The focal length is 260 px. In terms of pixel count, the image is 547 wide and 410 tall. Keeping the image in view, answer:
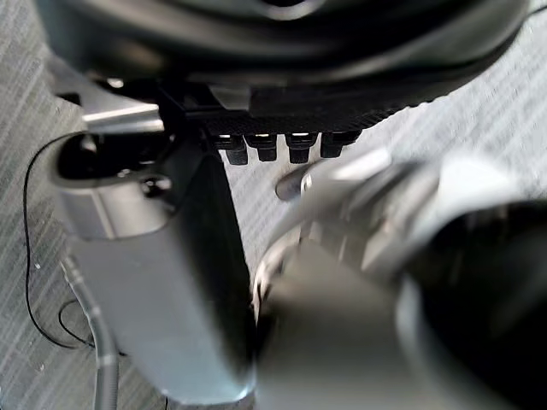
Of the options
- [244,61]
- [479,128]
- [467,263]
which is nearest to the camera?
[244,61]

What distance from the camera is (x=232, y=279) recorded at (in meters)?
0.063

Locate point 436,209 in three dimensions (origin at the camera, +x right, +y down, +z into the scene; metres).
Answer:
(0.063, 0.001, 0.102)

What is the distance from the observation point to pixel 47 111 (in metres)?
0.591

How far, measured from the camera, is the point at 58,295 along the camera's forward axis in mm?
657

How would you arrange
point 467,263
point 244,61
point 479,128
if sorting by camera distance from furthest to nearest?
point 479,128 > point 467,263 > point 244,61

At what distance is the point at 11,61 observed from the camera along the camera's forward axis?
1.905 feet

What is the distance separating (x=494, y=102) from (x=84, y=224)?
0.728m

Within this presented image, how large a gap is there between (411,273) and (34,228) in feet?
2.797

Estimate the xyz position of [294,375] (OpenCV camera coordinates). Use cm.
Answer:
(0.5, 4.7, 7.2)

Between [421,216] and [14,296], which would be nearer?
[421,216]

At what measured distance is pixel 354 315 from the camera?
0.247 feet

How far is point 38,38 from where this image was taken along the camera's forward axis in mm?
570

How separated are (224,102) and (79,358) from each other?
3.011 ft

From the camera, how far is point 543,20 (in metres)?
0.505

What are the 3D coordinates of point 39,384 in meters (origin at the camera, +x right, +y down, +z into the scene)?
(-0.673, 0.501, 0.700)

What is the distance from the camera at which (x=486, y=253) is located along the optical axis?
74 millimetres

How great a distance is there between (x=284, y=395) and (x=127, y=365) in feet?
2.623

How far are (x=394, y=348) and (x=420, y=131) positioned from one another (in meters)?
0.595

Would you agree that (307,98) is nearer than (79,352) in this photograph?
Yes

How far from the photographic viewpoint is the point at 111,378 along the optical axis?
0.519 m

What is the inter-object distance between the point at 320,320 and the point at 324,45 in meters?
0.072

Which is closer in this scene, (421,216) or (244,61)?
(244,61)
